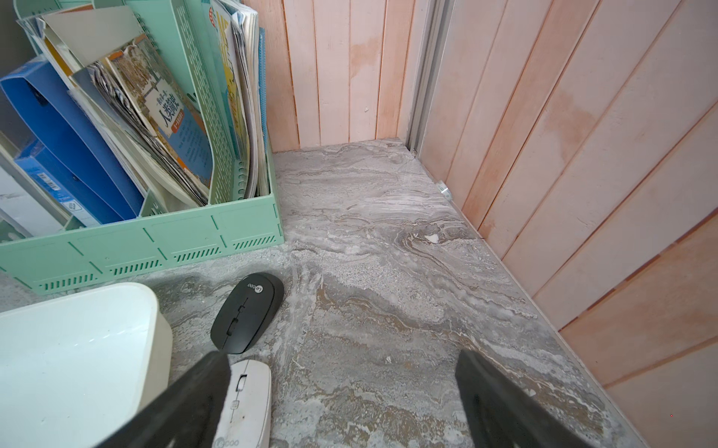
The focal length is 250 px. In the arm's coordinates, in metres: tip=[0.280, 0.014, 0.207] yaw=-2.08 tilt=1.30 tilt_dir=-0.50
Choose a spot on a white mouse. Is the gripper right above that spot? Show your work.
White mouse: at (245, 400)
Spot straight below the gripper: below the picture
Offset right in the picture ≈ -0.100 m
Offset up in the picture ≈ 0.033 m
Picture right, in the arm's axes = (cos(yaw), sin(yaw)) = (cos(-2.08), sin(-2.08)) = (-0.487, -0.873)
Picture up, in the arm's axes = (-sin(yaw), cos(yaw)) = (0.873, -0.487)
Move = offset right × picture right + offset up × picture up = -0.100 × (-0.487, -0.873) + 0.033 × (0.873, -0.487) = (0.078, 0.071) m
New position = tip + move = (0.280, 0.014) + (0.078, 0.071) = (0.358, 0.085) m
Distance to move = √(0.078² + 0.071²) = 0.105 m
Lined up (within 0.02 m)? 0.105 ≥ 0.02, so no
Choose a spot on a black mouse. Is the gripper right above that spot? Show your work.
Black mouse: at (246, 312)
Spot straight below the gripper: below the picture
Offset right in the picture ≈ -0.122 m
Offset up in the picture ≈ 0.114 m
Picture right, in the arm's axes = (cos(yaw), sin(yaw)) = (cos(-2.08), sin(-2.08)) = (-0.487, -0.873)
Picture up, in the arm's axes = (-sin(yaw), cos(yaw)) = (0.873, -0.487)
Move = offset right × picture right + offset up × picture up = -0.122 × (-0.487, -0.873) + 0.114 × (0.873, -0.487) = (0.159, 0.051) m
New position = tip + move = (0.280, 0.014) + (0.159, 0.051) = (0.439, 0.065) m
Distance to move = √(0.159² + 0.051²) = 0.167 m
Lined up (within 0.02 m)? 0.167 ≥ 0.02, so no
